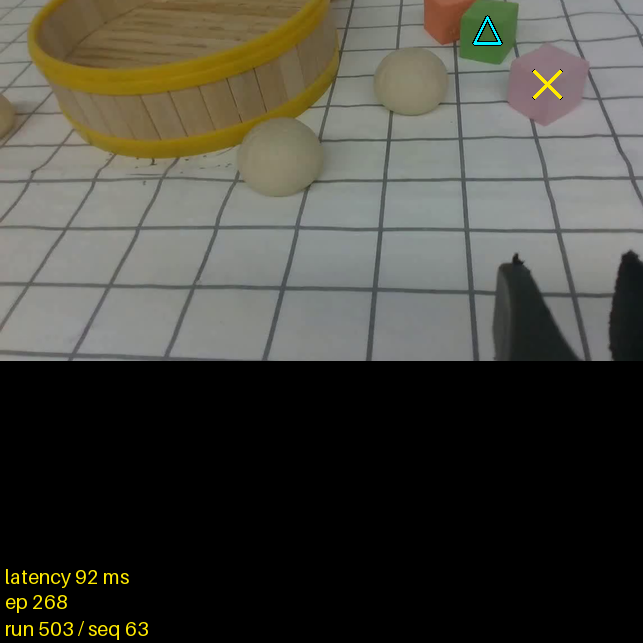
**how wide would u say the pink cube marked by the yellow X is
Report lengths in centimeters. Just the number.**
5.1

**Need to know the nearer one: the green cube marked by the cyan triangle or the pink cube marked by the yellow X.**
pink cube

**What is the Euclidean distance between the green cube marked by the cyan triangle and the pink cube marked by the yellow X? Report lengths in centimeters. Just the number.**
8.4

